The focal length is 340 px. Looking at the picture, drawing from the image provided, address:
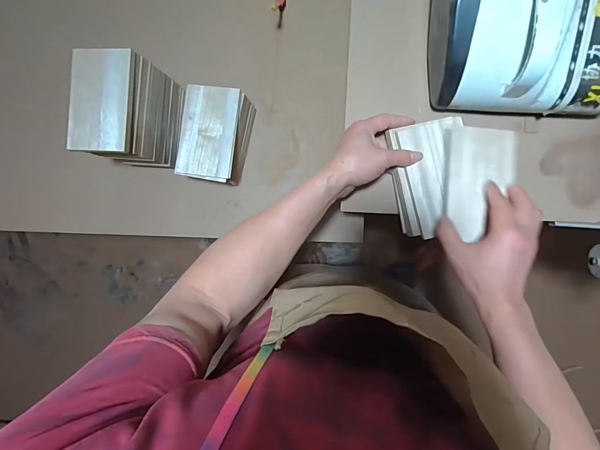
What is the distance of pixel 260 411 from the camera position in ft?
0.660

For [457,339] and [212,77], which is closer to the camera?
[457,339]

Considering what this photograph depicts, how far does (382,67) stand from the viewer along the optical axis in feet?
1.828

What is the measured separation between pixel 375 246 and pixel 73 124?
3.468 ft

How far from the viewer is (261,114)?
0.710 metres

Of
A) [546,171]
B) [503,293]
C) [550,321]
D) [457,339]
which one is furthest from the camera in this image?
[550,321]

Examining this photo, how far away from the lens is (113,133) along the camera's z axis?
1.765 feet

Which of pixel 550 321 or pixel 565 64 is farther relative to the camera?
pixel 550 321

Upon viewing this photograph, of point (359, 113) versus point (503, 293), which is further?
point (359, 113)

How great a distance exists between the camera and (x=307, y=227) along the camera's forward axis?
0.440 meters

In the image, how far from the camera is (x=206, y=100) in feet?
2.028

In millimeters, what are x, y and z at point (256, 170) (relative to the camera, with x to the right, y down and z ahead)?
(-89, -112, 707)

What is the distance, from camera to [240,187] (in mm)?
713

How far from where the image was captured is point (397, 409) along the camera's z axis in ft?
0.796

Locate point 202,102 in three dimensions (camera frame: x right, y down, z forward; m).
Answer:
(-0.175, -0.220, 0.617)

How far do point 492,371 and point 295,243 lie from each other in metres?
0.246

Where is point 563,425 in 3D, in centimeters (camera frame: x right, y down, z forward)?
(27.4, 20.9, 35.7)

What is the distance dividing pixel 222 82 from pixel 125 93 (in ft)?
1.142

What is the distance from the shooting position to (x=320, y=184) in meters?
0.430

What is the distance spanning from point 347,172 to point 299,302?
7.09 inches

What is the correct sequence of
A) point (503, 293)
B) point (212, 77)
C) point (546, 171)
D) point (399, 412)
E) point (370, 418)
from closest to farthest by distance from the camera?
point (370, 418) → point (399, 412) → point (503, 293) → point (546, 171) → point (212, 77)

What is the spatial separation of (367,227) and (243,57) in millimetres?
764

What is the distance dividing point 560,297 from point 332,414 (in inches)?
65.82
